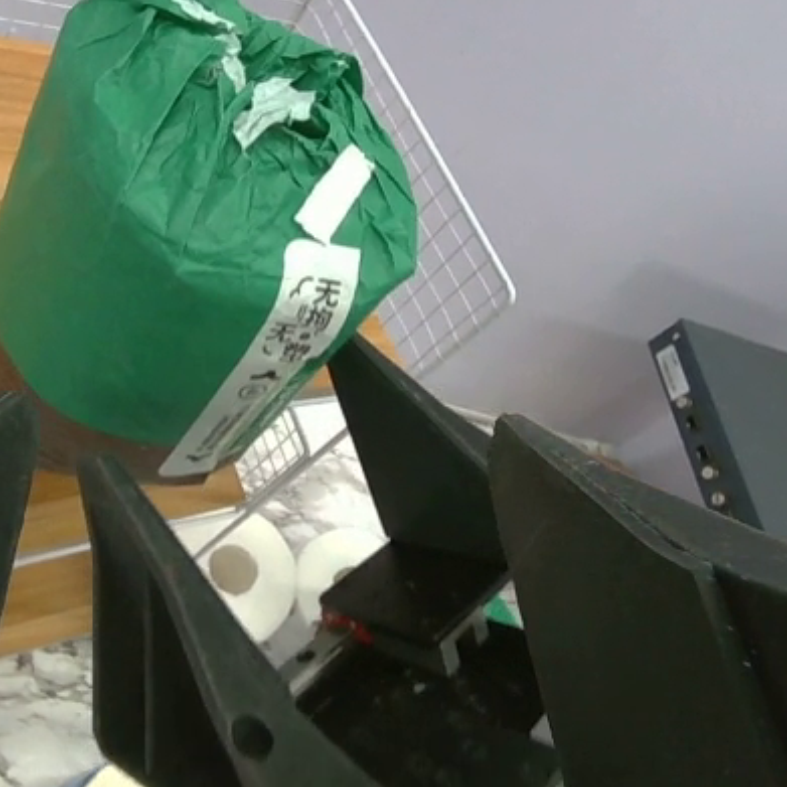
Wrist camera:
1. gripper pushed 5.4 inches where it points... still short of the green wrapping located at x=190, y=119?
no
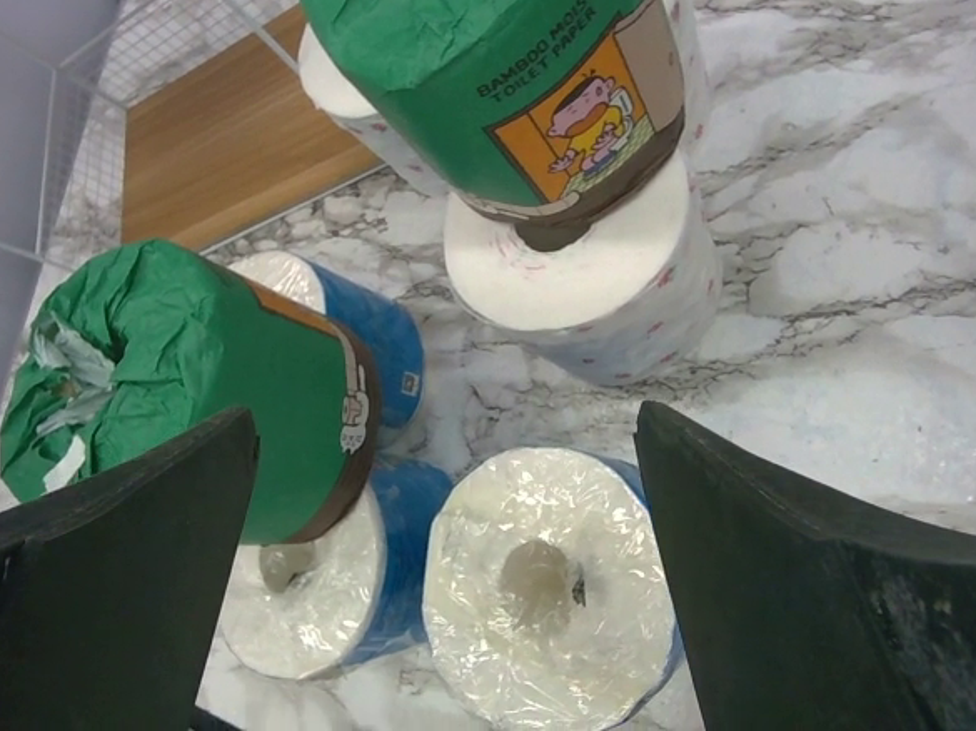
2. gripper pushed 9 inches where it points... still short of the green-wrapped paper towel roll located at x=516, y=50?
no
